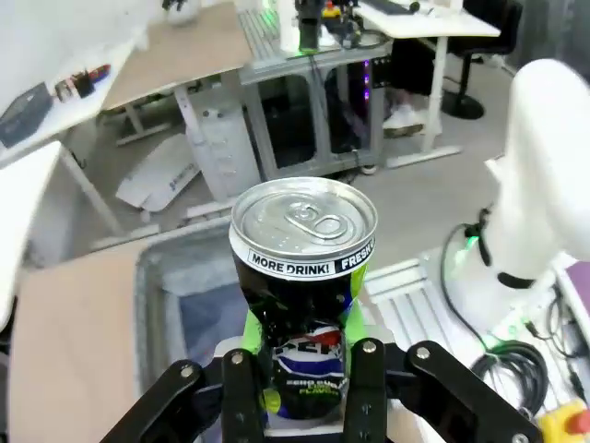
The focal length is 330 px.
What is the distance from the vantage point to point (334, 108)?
1.81m

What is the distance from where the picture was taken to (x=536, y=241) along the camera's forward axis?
31.1 cm

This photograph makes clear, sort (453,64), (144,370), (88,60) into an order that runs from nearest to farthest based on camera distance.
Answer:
(144,370), (88,60), (453,64)

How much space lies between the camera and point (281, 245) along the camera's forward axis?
4.15 inches

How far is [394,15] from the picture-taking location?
1318 mm

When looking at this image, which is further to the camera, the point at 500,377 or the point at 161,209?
the point at 161,209

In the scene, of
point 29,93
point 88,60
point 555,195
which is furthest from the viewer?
point 88,60

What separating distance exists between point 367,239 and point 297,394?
3.05 inches

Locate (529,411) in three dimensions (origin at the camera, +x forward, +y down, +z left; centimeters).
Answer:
(36.5, 28.3, -35.9)

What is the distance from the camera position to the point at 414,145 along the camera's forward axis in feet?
6.26

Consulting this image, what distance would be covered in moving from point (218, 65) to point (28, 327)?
1041 millimetres

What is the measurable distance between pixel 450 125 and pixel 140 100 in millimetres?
2287

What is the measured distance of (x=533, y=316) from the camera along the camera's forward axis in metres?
0.45

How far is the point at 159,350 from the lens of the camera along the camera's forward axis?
1.156 feet

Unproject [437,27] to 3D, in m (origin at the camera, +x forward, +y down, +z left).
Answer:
(1.218, -0.892, -0.636)

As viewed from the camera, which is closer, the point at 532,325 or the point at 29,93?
the point at 532,325

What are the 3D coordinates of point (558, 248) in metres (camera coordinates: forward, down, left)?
(0.303, 0.026, -0.305)

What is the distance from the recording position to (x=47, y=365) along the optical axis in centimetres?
37.2

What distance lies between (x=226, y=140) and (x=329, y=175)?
1.921 feet

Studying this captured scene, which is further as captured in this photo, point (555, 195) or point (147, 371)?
point (147, 371)

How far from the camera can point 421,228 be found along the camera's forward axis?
5.088 feet

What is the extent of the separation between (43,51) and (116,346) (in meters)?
2.62

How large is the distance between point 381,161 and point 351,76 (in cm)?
51.4
